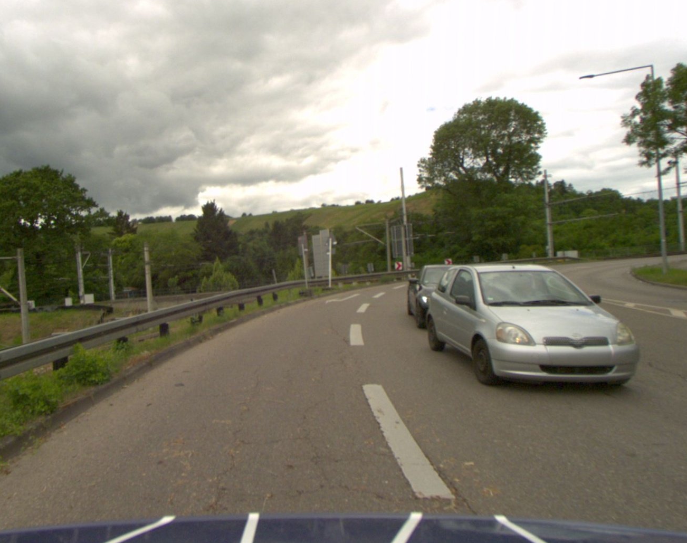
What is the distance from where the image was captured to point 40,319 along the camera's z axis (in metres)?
43.4

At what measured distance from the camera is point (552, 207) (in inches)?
2520

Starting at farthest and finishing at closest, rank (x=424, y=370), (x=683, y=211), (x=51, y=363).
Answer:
(x=683, y=211) > (x=424, y=370) > (x=51, y=363)

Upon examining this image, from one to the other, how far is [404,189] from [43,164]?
1904 inches

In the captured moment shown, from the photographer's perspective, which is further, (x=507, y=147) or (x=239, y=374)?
(x=507, y=147)

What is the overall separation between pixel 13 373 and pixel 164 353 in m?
3.85

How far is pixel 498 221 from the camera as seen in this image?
242 feet

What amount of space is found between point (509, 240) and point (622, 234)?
14.1m

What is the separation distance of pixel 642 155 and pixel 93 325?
4394cm

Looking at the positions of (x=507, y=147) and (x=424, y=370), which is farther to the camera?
(x=507, y=147)

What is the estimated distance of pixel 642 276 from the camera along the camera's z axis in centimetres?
2980

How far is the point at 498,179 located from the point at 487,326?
2955 inches

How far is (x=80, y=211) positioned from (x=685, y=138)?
212 ft

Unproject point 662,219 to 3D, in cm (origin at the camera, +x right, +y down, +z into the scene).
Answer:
(1625, -273, 2898)

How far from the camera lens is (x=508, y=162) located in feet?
248

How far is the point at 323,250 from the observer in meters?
26.8

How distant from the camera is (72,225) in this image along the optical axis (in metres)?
61.7

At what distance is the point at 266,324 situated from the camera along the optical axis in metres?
13.5

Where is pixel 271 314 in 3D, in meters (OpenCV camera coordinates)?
(-2.53, 1.45, 15.87)

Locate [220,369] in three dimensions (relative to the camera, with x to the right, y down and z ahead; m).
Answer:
(-2.10, 1.64, 7.75)

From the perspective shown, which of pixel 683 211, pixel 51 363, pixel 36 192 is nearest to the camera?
pixel 51 363

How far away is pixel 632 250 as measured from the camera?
70940 mm

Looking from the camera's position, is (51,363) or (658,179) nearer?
(51,363)
